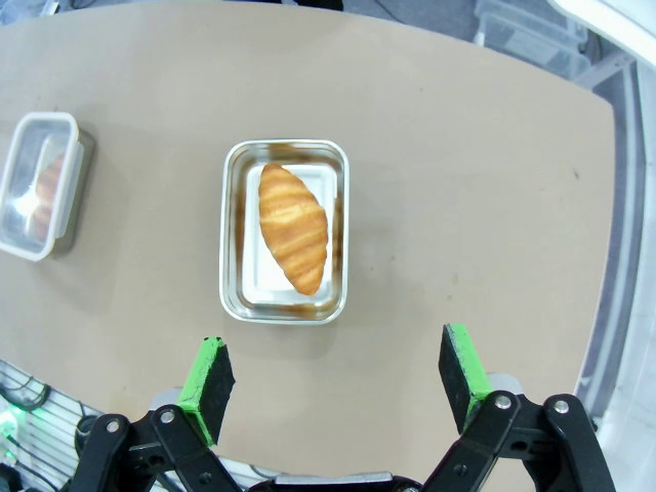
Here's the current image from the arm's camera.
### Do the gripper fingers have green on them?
Yes, both gripper fingers have green on them.

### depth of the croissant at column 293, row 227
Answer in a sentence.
From the lens, the croissant at column 293, row 227 is about 36.6 cm away.

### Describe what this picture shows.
A robot's two green-tipped gripper fingers point toward a beige table holding a metal tray with a croissant in it and a clear plastic container.

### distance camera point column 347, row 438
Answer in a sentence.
Point column 347, row 438 appears at a camera distance of 41.5 cm.

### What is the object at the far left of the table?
A clear plastic container

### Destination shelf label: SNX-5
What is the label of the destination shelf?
The destination shelf label is SNX-5.

